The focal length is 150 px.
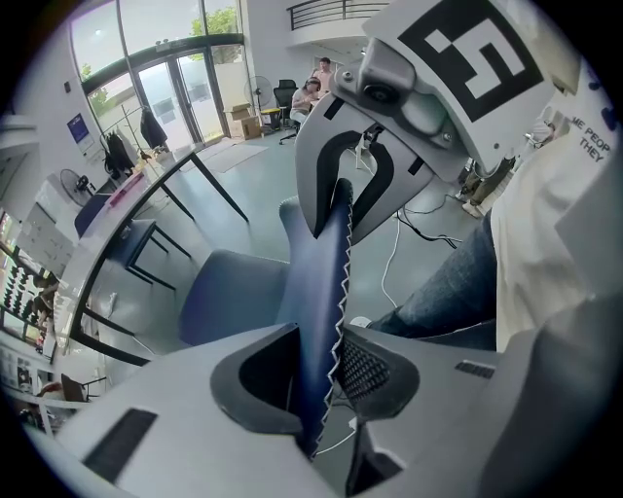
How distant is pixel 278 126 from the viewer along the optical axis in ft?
9.996

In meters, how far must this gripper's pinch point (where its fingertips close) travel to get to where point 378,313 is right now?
0.870

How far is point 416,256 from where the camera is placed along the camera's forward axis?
101.4cm

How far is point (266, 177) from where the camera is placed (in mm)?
1673

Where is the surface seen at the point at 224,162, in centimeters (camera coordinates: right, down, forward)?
(-146.7, -152.8, 205.8)

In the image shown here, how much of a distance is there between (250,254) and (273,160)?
1643 millimetres

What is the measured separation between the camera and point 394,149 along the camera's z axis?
0.077 m

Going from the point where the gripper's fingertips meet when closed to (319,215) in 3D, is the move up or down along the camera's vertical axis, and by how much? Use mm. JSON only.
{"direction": "up", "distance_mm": 85}

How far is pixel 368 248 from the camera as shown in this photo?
106.4cm

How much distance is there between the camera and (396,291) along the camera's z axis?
2.880 ft

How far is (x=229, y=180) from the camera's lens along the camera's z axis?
169.7 centimetres

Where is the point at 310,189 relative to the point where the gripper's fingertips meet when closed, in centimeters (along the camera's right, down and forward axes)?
(-0.9, -10.3, 0.0)

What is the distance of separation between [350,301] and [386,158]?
886 millimetres

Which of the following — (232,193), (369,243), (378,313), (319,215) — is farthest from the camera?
(232,193)

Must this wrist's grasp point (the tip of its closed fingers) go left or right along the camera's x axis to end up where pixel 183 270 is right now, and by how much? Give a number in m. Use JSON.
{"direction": "left", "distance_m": 1.061}

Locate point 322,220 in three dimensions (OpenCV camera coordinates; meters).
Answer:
(0.010, -0.028, 0.125)

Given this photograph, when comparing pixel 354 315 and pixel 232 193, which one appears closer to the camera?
pixel 354 315

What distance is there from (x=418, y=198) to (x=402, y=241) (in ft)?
2.570

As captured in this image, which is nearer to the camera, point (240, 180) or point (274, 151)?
point (240, 180)

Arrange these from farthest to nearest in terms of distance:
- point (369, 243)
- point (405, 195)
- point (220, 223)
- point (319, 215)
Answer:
point (220, 223) → point (369, 243) → point (319, 215) → point (405, 195)

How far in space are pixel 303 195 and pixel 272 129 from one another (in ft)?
13.960

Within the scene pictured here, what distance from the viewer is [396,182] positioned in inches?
3.54

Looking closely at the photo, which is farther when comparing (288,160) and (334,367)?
(288,160)

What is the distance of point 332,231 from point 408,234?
4.314ft

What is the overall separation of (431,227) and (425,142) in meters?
1.582

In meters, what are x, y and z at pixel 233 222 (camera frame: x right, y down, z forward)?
(-0.723, -0.284, 1.261)

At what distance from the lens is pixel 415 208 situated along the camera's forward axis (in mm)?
1321
